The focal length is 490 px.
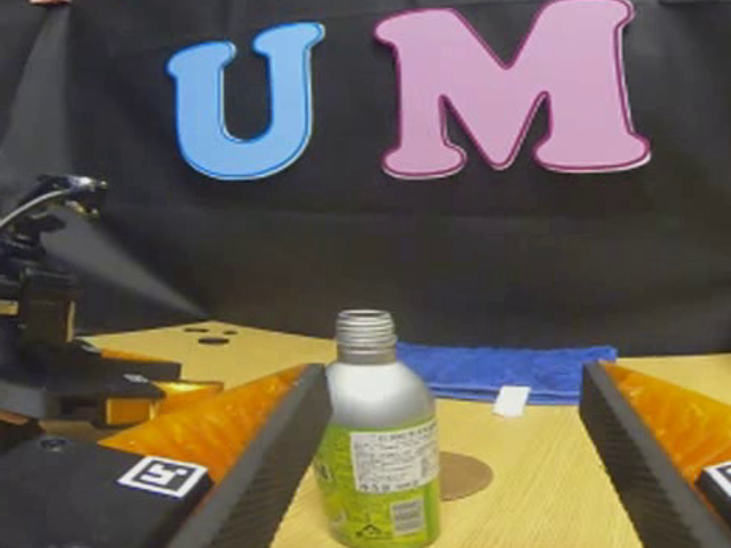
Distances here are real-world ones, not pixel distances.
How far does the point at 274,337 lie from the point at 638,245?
0.539 meters

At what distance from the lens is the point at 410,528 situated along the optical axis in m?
0.216

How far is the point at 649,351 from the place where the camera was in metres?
0.526

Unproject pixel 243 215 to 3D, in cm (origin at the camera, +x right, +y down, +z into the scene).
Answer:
(-18.7, -9.5, 71.2)

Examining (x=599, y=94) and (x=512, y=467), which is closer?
(x=512, y=467)

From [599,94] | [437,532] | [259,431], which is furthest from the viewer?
[599,94]

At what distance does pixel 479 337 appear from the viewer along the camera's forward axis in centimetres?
61.4

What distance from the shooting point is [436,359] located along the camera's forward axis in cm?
58.5

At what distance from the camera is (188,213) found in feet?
2.498

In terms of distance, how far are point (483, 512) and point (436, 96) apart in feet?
1.655

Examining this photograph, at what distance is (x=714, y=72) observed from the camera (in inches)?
15.49

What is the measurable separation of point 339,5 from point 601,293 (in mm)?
552

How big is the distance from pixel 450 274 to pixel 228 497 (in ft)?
1.790

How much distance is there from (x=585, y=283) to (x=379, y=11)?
476 millimetres

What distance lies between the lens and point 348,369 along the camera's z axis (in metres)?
0.220

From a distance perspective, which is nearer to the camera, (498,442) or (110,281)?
(498,442)

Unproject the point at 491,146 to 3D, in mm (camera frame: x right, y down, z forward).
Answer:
(146, -168, 535)

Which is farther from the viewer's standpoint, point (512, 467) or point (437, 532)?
point (512, 467)

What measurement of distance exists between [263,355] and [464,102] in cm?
45.3

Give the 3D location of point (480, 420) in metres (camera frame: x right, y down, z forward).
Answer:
(0.095, 0.150, 0.400)

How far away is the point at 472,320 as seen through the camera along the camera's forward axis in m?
0.611

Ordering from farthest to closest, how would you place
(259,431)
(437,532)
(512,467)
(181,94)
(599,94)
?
(181,94) > (599,94) > (512,467) > (437,532) > (259,431)

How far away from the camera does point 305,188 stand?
65.5 cm
